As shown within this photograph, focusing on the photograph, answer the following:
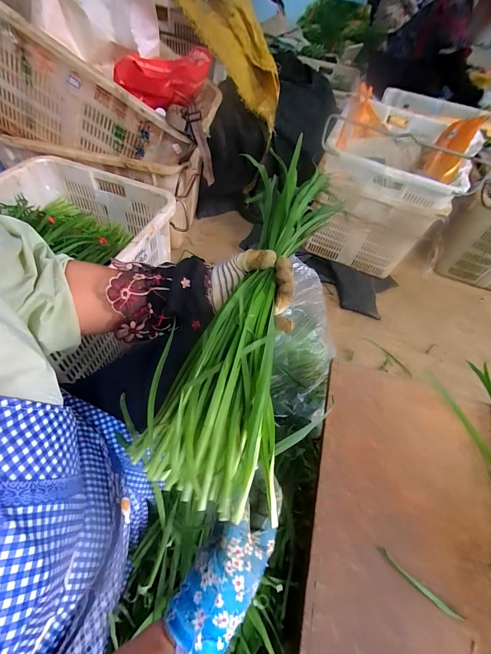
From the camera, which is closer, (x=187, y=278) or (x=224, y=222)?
(x=187, y=278)

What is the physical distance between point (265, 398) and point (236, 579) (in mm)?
143

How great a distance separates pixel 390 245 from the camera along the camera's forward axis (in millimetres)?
1078

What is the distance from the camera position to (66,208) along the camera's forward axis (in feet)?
2.82

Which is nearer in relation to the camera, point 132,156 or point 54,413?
point 54,413

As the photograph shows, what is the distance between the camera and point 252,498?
298mm

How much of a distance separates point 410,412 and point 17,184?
1.05m

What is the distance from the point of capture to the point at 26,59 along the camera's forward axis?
0.68m

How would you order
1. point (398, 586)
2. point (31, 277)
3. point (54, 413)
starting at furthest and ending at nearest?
1. point (398, 586)
2. point (31, 277)
3. point (54, 413)

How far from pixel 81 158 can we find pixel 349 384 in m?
0.96

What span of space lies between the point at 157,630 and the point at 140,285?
0.32m

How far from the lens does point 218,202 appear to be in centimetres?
127.4

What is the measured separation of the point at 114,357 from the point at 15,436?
0.26 meters

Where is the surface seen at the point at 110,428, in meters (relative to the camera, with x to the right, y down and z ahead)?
(-0.169, 0.127, 0.367)

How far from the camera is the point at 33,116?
79.1cm

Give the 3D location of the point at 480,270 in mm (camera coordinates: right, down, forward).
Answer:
(931, -223, 1159)

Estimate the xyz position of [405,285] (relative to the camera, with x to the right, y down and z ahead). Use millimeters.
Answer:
(638, -164, 1167)

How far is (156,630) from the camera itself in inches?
9.26

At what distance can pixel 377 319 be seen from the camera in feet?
3.51

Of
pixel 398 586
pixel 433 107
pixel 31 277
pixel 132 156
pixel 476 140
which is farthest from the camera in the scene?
pixel 433 107

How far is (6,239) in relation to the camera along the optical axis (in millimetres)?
264

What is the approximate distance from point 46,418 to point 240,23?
128.1 centimetres
